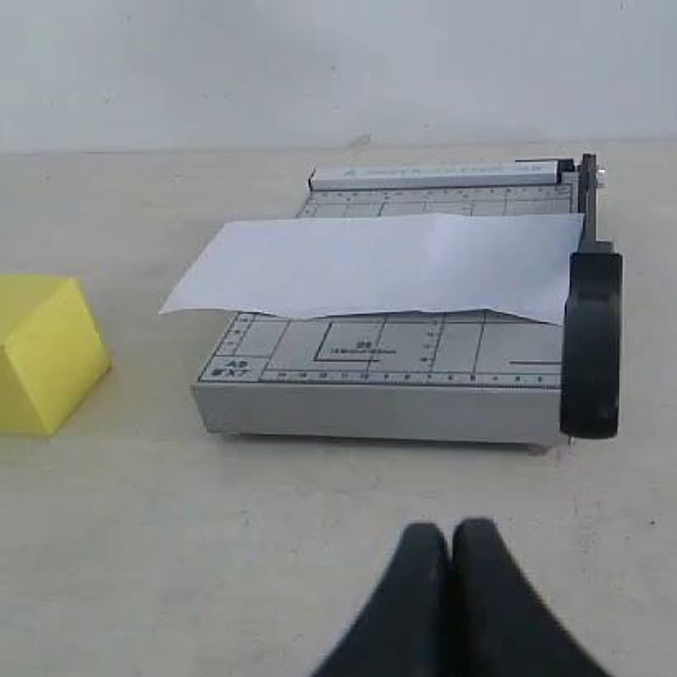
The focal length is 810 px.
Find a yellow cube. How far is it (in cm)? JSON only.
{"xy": [14, 354], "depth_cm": 38.9}
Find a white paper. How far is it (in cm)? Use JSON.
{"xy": [304, 268], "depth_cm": 45.4}
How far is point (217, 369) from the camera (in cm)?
38.8
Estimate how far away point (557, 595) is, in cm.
31.3
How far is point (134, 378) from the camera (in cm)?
45.1
